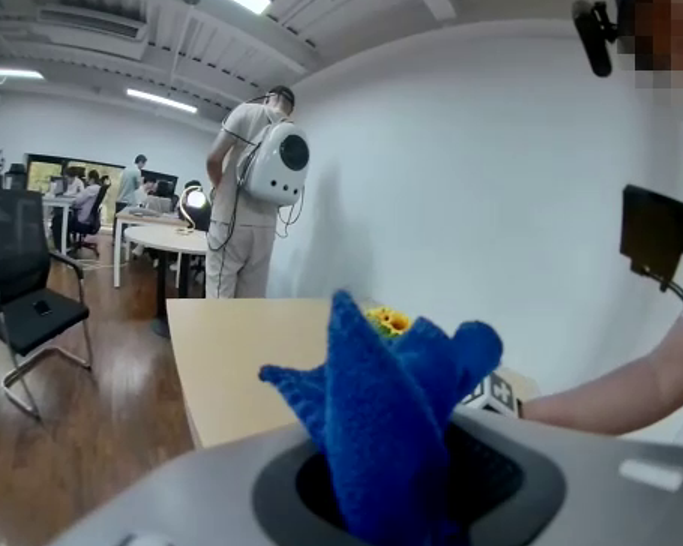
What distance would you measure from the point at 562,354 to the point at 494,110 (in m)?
1.133

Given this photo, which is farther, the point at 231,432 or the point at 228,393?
the point at 228,393

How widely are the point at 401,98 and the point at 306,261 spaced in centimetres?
129.6

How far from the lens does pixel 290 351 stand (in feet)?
2.143

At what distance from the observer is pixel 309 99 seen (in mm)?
2052

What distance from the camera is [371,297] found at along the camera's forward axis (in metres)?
1.268

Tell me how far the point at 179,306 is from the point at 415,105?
4.936 ft

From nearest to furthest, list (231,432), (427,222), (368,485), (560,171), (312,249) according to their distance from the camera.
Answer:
(368,485) < (231,432) < (560,171) < (427,222) < (312,249)

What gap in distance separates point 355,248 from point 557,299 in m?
1.091

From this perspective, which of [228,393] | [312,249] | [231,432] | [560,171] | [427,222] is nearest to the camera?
[231,432]

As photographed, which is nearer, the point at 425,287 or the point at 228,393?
the point at 228,393

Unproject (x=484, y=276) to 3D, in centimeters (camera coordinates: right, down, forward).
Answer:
(59.1, 0.6, 82.5)

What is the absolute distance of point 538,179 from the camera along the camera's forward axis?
0.671 metres

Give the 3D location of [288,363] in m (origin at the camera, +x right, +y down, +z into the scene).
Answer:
(-0.148, 0.242, 0.589)

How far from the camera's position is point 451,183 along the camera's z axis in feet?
3.145

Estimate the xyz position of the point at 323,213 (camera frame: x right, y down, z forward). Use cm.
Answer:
(-13.6, -42.9, 165.2)

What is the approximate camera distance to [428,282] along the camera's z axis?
1.015 meters

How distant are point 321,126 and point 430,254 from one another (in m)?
1.529

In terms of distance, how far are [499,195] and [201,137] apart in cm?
523.1

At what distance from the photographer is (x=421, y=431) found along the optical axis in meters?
0.060

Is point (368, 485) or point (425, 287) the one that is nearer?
point (368, 485)

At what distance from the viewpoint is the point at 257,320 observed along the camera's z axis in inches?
31.31

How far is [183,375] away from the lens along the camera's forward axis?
0.422 metres
